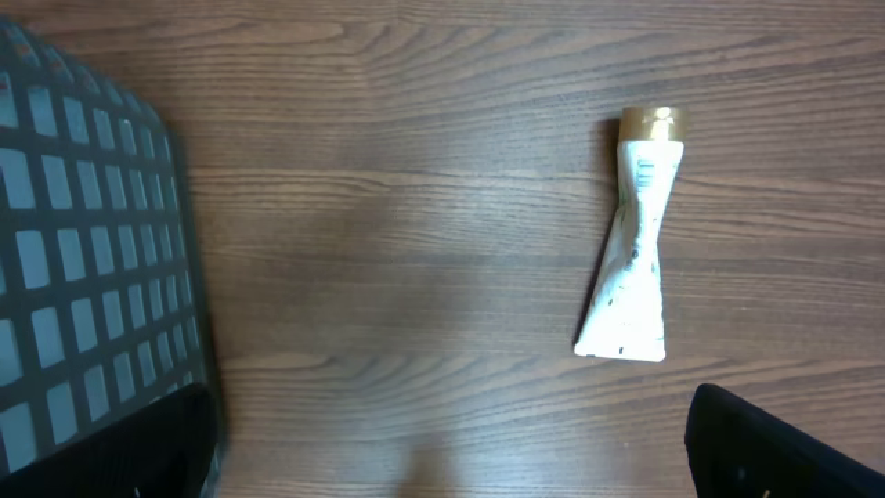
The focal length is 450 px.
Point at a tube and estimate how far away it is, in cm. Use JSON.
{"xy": [622, 331], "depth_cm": 37.4}
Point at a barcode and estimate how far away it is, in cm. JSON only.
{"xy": [646, 166], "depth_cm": 33.3}
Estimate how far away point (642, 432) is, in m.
0.41
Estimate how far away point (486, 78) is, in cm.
38.2
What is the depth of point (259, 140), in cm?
38.5
